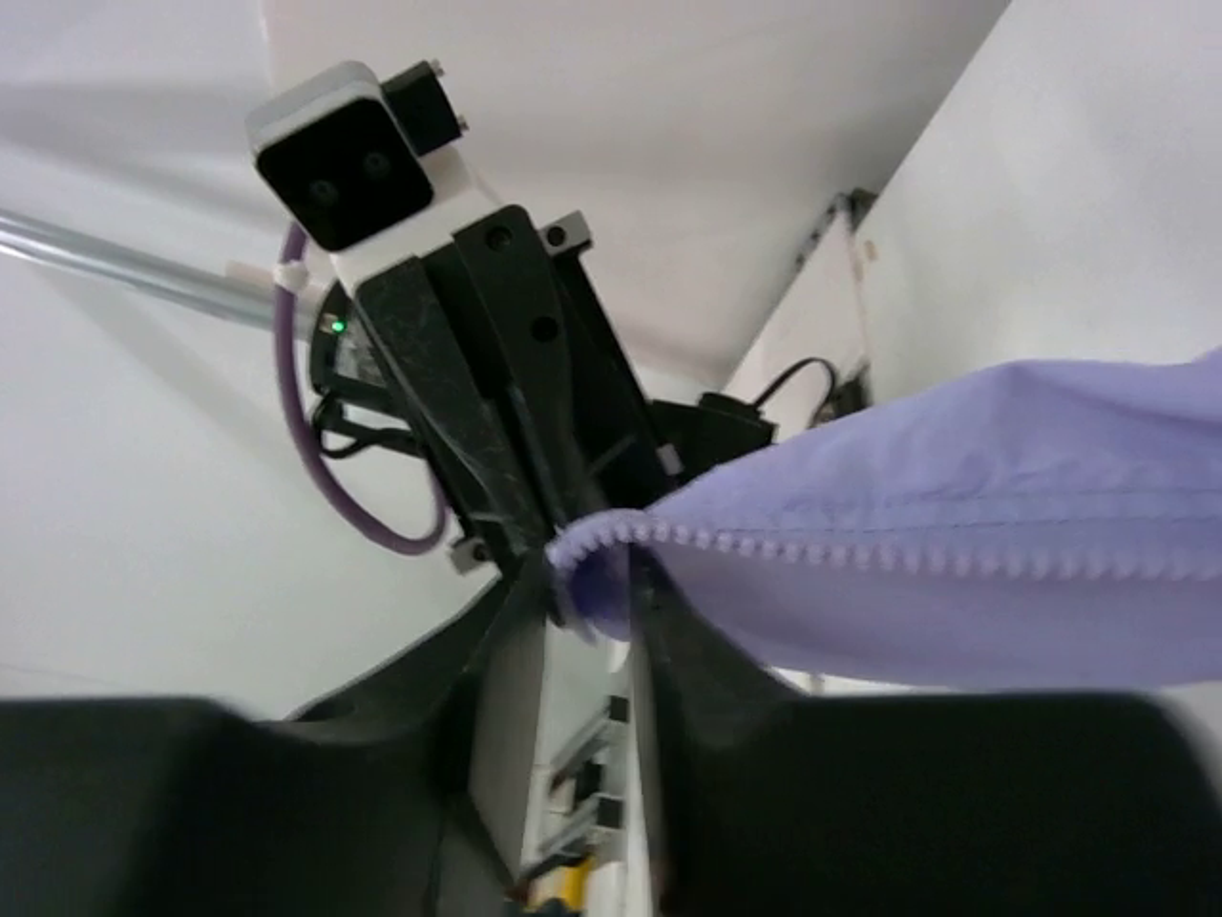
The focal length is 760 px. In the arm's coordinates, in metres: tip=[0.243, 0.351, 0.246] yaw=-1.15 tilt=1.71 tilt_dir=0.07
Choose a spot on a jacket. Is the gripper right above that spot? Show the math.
Jacket: at (995, 516)
Going straight down, the gripper lands: right of the picture
Offset right in the picture ≈ 0.047 m (measured parallel to the ground, though from here the point appears left of the landing spot)
Offset up in the picture ≈ -0.023 m
Picture right, in the arm's axes = (cos(yaw), sin(yaw)) = (cos(-1.15), sin(-1.15)) = (0.408, -0.913)
Picture up, in the arm's axes = (-sin(yaw), cos(yaw)) = (0.913, 0.408)
Move = offset right · picture right + offset up · picture up = 0.047 · (0.408, -0.913) + (-0.023) · (0.913, 0.408) = (-0.002, -0.052) m
New position = tip + move = (0.243, 0.351) + (-0.002, -0.052) = (0.241, 0.299) m
Length of the move = √((-0.002)² + (-0.052)²) = 0.052 m
Lined up (within 0.02 m)? 0.052 ≥ 0.02, so no
